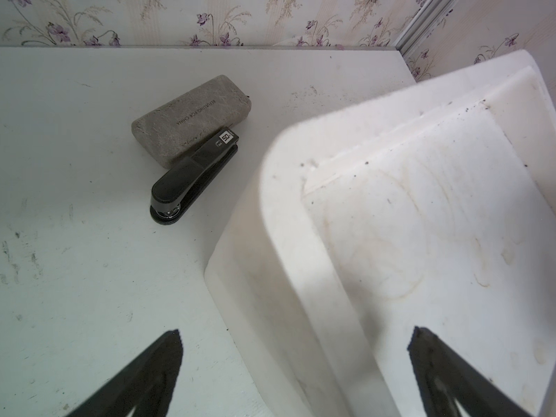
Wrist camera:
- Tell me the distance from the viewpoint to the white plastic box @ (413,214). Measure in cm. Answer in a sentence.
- In this image, the depth of the white plastic box @ (413,214) is roughly 13.6 centimetres.
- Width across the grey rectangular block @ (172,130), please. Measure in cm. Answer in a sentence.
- Side to side, the width of the grey rectangular block @ (172,130) is about 6.8 centimetres.
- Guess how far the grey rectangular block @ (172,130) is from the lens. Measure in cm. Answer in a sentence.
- Looking through the camera, the grey rectangular block @ (172,130) is about 31.0 centimetres away.
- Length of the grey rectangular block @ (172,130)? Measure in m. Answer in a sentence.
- A ruler laid along the grey rectangular block @ (172,130) would read about 0.160 metres.
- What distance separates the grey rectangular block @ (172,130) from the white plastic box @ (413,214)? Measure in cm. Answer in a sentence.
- The white plastic box @ (413,214) lies at a distance from the grey rectangular block @ (172,130) of about 30.6 centimetres.
